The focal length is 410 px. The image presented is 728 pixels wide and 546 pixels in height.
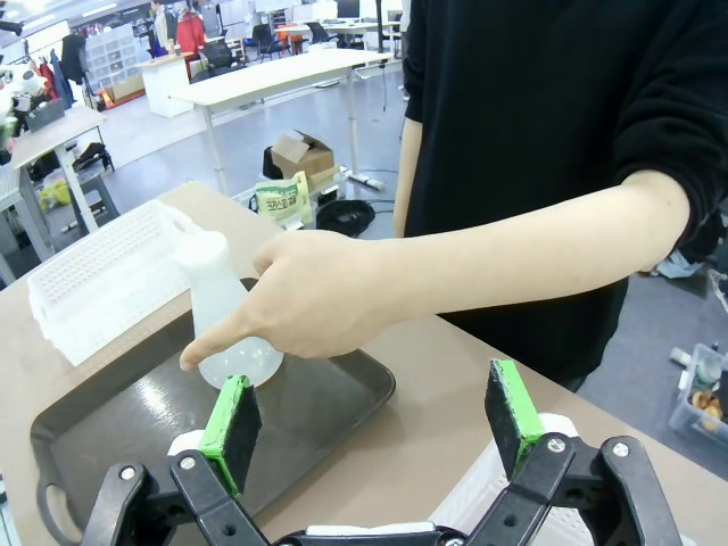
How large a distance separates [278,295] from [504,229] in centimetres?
14.8

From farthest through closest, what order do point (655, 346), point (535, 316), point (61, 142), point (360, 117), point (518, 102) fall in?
point (360, 117) > point (61, 142) > point (655, 346) > point (535, 316) > point (518, 102)

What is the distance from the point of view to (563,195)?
0.376 meters

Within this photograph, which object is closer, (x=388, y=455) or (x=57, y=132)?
(x=388, y=455)

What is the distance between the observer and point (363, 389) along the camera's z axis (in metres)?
0.440

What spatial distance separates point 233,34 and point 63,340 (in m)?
6.640

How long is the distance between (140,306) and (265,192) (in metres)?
1.583

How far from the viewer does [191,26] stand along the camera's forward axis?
451.4 cm

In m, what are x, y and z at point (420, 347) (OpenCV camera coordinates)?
(0.066, 0.077, 0.485)

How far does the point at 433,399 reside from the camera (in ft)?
1.401

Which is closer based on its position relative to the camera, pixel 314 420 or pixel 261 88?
pixel 314 420

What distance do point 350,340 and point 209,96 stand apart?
1.791 m

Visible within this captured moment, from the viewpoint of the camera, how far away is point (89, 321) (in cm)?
47.0

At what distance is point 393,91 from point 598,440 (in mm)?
4814

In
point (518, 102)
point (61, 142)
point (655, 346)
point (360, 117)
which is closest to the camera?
point (518, 102)

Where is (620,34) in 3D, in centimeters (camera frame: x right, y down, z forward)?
(22.7, -22.0, 26.6)

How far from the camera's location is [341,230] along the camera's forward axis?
226.6cm

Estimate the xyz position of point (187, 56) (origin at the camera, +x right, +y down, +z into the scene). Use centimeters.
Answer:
(-231.3, -294.8, 445.1)

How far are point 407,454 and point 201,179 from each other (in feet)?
9.997

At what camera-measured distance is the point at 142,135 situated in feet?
13.442

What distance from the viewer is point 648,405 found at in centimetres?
119.5

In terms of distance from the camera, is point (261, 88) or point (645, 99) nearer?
point (645, 99)

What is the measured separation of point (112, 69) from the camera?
5.054 meters
